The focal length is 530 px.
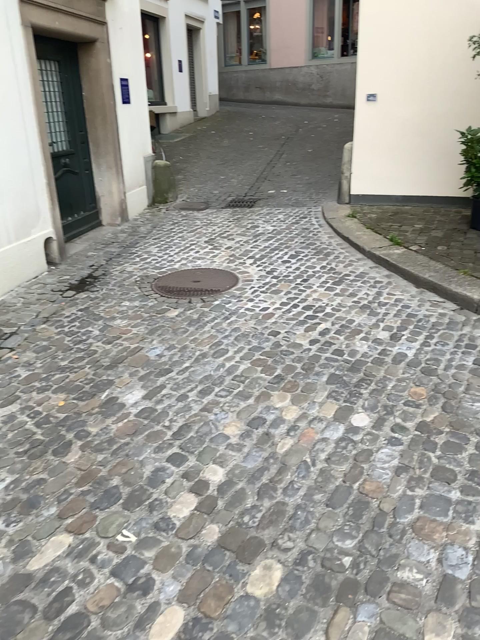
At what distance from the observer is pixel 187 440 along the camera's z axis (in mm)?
2402

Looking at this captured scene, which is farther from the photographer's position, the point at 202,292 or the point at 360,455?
the point at 202,292

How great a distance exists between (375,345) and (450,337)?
493mm

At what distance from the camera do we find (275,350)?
3172mm

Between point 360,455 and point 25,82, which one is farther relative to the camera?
point 25,82

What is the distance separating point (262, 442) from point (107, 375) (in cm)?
107

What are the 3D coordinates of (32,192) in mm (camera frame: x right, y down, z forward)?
(-1729, -1009, 4457)

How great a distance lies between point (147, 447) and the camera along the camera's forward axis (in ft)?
7.76

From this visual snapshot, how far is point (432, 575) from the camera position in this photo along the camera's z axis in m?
1.70

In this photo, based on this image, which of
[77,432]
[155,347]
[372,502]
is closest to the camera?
[372,502]

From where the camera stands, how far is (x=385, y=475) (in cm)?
213

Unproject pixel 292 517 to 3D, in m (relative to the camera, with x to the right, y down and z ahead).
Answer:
(0.20, 0.75, 1.95)

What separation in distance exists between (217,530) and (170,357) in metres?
1.39

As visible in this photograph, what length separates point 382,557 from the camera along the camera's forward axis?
1.77 metres

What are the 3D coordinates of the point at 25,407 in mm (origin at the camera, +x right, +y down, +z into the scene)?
(-1096, 484, 2725)

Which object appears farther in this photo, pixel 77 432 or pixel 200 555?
pixel 77 432

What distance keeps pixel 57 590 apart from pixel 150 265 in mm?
3335

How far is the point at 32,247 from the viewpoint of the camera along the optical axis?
443cm

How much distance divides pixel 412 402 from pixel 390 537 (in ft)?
2.96

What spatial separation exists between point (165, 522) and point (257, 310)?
1999 millimetres

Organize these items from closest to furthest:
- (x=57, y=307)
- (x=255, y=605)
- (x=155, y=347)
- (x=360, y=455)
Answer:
(x=255, y=605), (x=360, y=455), (x=155, y=347), (x=57, y=307)

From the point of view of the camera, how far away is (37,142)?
453 cm

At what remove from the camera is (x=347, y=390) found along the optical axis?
274cm
